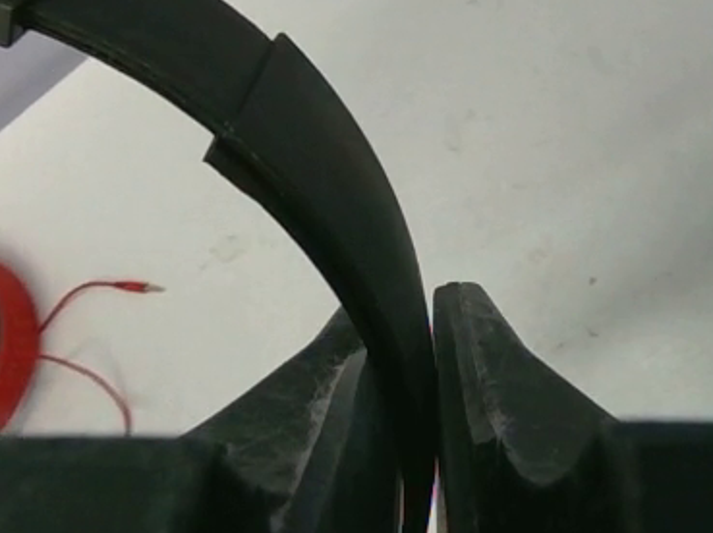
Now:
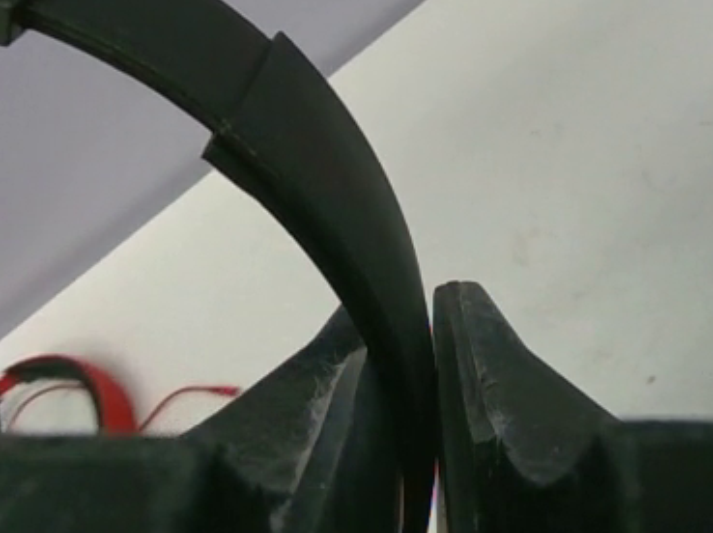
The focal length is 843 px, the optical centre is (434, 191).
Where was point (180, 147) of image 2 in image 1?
hidden
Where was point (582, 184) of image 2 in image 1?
[524, 62]
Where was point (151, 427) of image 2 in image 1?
[54, 334]
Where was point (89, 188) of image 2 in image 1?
out of view
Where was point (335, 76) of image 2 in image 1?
out of view
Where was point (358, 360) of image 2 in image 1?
on the gripper
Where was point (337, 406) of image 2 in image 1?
on the gripper
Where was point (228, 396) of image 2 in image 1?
[137, 293]
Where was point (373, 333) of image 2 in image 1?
on the gripper
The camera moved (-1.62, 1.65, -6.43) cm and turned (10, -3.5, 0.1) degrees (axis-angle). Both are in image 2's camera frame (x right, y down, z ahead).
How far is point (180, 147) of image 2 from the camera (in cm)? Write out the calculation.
Same point in image 1: hidden, so can't triangulate
Estimated depth ≈ 71.8 cm
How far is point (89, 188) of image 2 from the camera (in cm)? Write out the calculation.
Same point in image 1: out of view, so can't triangulate
Estimated depth ≈ 70.0 cm
